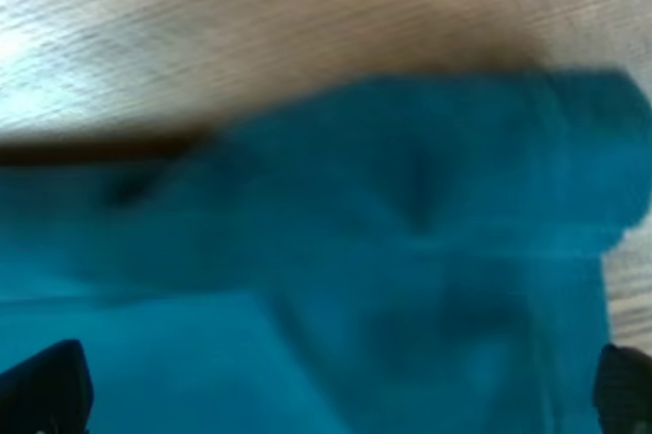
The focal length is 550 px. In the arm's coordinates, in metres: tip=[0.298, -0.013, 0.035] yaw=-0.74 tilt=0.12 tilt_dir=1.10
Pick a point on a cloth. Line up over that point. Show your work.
Cloth: pixel (319, 283)
Where the gripper would land: (359, 256)
Offset right in the image ~ -0.010 m
Offset up in the image ~ -0.008 m
Image right, in the arm's axes = (cos(yaw), sin(yaw)) = (cos(-0.74), sin(-0.74)) = (0.738, -0.674)
Image up, in the arm's axes = (-sin(yaw), cos(yaw)) = (0.674, 0.738)
Move = offset right * image right + offset up * image up = -0.010 * (0.738, -0.674) + (-0.008) * (0.674, 0.738) = (-0.013, 0.001) m
Target = tip + move = (0.298, -0.013) + (-0.013, 0.001) = (0.285, -0.012) m
Distance to move = sqrt((-0.013)**2 + 0.001**2) = 0.013 m
Already lined up (within 0.02 m)? 0.013 < 0.02, so yes
